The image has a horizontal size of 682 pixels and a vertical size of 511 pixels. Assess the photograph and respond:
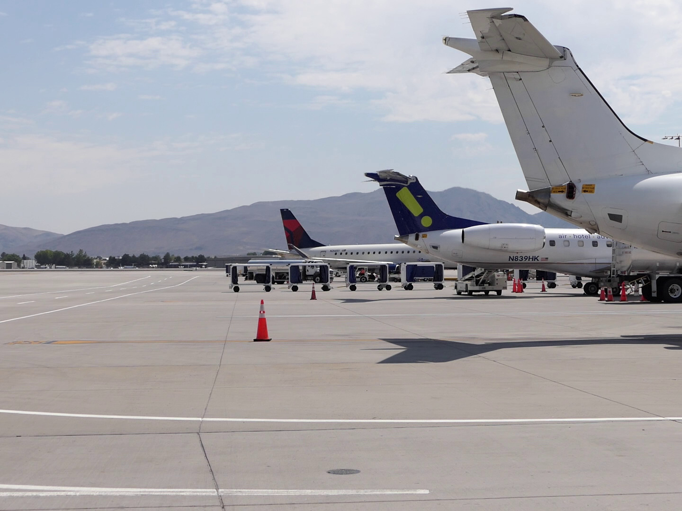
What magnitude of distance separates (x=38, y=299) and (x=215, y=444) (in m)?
35.9

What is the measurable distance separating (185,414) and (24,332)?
44.1ft

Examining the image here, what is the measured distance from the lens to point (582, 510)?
17.4 feet

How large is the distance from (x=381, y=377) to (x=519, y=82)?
382 inches

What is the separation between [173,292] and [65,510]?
146 ft

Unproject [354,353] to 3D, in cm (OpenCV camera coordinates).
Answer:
(26, 197, 1524)

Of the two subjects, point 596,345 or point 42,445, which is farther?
point 596,345

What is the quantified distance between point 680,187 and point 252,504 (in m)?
15.2

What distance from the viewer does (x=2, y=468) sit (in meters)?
6.78

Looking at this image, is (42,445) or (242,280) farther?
(242,280)

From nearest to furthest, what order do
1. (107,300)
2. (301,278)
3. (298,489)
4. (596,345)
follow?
(298,489)
(596,345)
(107,300)
(301,278)

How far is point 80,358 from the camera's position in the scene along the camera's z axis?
1510 centimetres

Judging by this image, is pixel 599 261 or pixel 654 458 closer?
pixel 654 458

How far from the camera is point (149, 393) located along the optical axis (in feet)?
35.5

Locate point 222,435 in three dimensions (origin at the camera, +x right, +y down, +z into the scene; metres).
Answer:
(-1.23, 1.88, 8.04)

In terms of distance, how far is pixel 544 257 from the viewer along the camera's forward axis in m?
39.9

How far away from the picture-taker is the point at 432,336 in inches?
739

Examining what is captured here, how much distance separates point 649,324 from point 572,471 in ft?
55.9

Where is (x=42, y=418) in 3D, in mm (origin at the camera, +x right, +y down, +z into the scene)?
(-3484, 1913, 9084)

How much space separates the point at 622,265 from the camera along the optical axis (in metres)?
33.8

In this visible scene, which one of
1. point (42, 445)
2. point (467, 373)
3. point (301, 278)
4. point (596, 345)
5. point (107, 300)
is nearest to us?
point (42, 445)

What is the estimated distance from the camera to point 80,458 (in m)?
7.11

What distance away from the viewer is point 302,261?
188ft
